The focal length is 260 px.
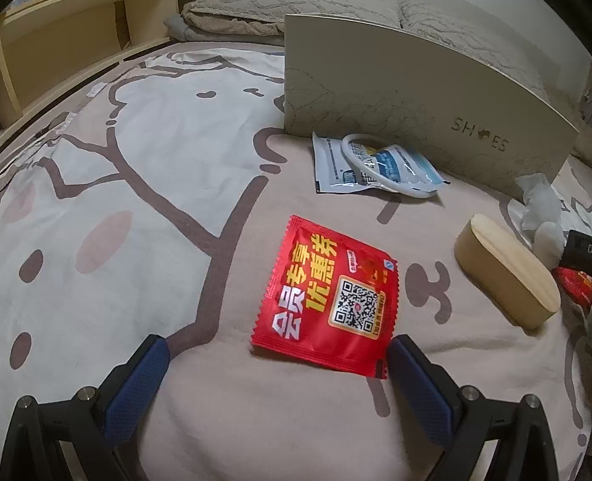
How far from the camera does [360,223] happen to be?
0.15 metres

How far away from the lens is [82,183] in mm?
154

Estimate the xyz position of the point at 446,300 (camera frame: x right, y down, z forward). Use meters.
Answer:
(0.080, 0.030, 0.119)

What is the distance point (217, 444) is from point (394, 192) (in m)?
0.17

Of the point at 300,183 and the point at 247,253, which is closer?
the point at 247,253

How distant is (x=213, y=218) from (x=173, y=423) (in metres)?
0.11

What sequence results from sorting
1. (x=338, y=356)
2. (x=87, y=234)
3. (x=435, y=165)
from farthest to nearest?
(x=435, y=165) > (x=87, y=234) > (x=338, y=356)

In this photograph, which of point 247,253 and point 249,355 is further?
point 247,253

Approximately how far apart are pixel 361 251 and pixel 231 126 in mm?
175

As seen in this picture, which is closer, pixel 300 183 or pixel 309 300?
pixel 309 300

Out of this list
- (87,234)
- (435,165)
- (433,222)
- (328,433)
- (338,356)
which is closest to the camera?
(328,433)

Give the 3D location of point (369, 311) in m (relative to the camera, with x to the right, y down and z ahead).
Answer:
(0.032, 0.030, 0.108)

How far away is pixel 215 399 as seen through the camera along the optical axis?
7.9 cm

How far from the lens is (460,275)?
13.0 centimetres

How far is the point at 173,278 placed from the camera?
0.11 meters

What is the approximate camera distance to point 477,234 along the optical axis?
0.409ft

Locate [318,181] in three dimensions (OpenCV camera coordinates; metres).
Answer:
(0.015, -0.039, 0.169)

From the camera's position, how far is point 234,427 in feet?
0.24

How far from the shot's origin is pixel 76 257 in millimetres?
110

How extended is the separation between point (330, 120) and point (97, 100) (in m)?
0.30

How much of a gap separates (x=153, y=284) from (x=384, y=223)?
13.0cm

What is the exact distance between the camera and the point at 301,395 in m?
0.08
